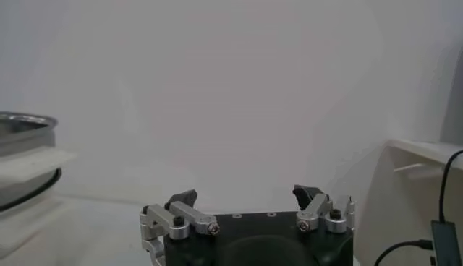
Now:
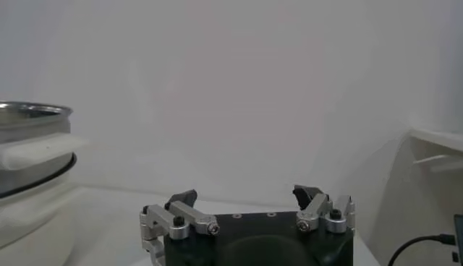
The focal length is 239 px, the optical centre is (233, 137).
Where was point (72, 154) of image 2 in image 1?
[57, 168]
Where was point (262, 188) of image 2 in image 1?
[250, 196]
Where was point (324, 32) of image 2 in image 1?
[310, 45]
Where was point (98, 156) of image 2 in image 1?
[82, 165]
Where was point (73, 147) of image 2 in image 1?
[60, 162]
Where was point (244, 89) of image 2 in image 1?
[232, 99]
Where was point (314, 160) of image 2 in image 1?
[301, 169]
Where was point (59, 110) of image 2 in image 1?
[43, 120]
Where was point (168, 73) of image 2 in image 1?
[156, 82]
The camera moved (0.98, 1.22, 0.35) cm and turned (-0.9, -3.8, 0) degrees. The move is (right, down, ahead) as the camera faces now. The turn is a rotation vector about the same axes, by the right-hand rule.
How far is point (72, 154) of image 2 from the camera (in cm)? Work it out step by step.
Same point in image 1: (57, 168)
Lens distortion: small
With the camera's turn undone = (57, 168) rotated by (0.9, 3.8, 0) degrees = (81, 163)
Parallax in x = 81 - 72 = 9 px, too small to triangulate
Depth by eye ≈ 35.9 cm
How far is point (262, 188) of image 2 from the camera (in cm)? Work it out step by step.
Same point in image 1: (250, 196)
Lens distortion: small
With the camera's turn undone = (250, 196) rotated by (0.9, 3.8, 0) degrees = (266, 192)
Parallax in x = 266 - 262 = 4 px, too small to triangulate
Depth by eye ≈ 57.8 cm
